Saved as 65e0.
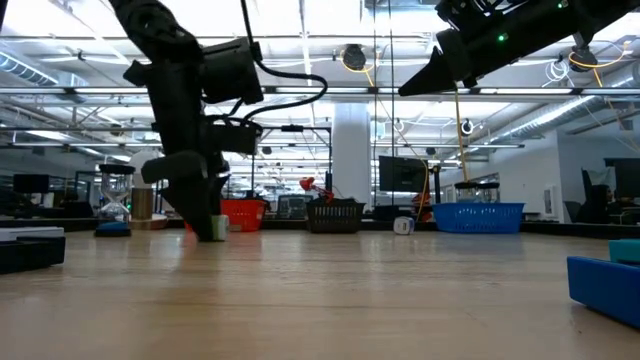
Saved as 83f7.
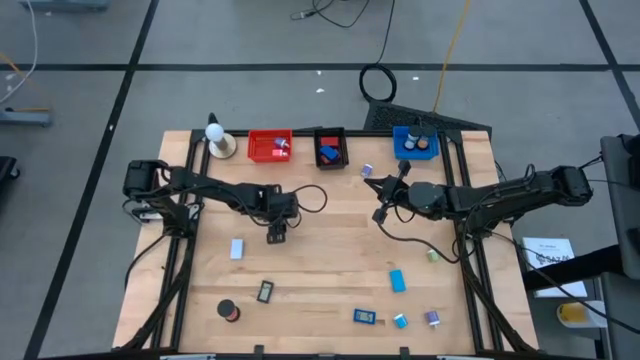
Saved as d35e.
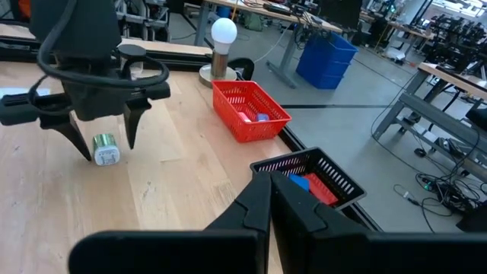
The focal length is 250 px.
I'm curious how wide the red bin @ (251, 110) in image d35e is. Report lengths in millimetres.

I'd say 171 millimetres.

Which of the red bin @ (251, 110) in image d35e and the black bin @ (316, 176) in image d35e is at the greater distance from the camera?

The red bin is further away.

